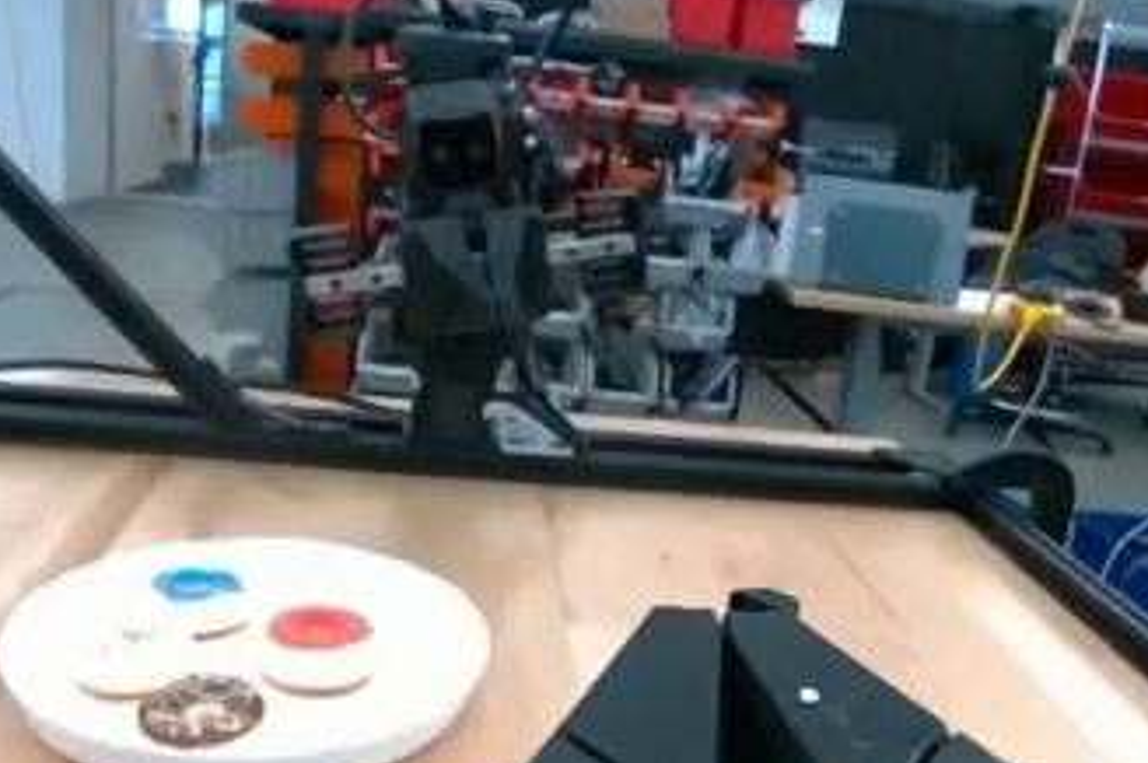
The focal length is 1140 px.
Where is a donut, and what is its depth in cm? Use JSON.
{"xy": [204, 712], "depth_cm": 41.4}
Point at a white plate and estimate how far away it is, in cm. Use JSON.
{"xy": [330, 736], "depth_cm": 41.0}
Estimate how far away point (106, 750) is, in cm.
38.6
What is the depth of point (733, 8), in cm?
218.9
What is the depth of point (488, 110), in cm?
56.6
